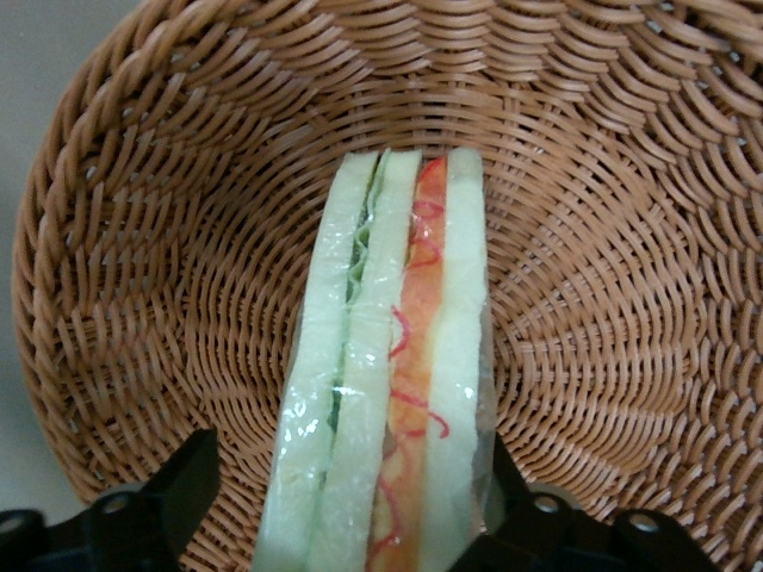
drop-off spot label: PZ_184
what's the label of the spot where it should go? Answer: PZ_184
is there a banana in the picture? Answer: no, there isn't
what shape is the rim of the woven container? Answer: rounded, curved
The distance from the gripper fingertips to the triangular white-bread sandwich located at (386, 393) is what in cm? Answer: 5.5 cm
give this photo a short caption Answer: wrapped sandwich in a wicker basket
